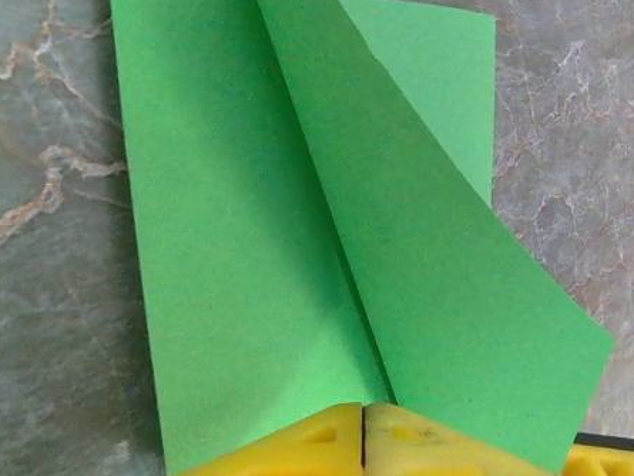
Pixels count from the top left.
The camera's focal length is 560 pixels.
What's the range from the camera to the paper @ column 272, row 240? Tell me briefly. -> Close to 10.5 centimetres.
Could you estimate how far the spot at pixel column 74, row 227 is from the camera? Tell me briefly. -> Looks like 8.9 centimetres.
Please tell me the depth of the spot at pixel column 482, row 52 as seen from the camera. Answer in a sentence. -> The depth is 13.9 centimetres.
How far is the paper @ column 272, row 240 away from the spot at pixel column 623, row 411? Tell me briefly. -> Straight line: 20.0 centimetres.
